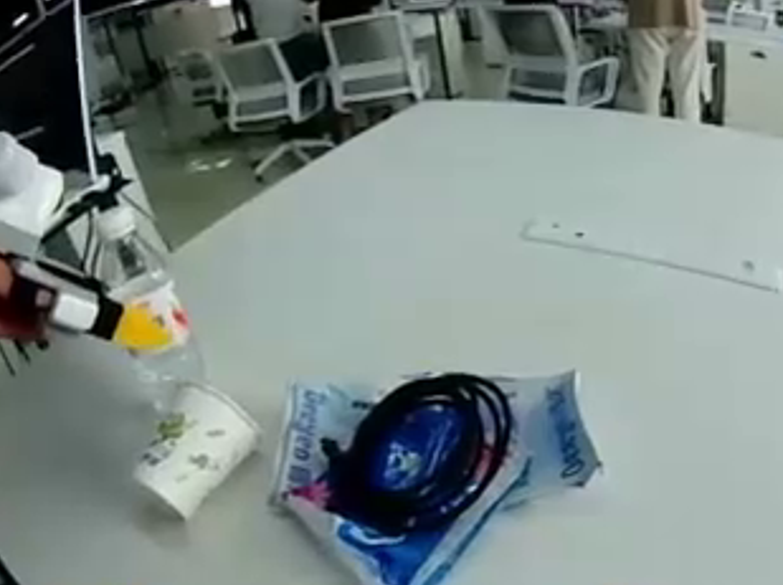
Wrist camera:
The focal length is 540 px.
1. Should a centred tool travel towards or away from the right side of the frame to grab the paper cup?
Away from.
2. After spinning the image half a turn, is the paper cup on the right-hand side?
Yes.
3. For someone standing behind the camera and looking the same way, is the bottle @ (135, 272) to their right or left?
Left.
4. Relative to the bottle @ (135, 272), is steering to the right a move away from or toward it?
Away from.
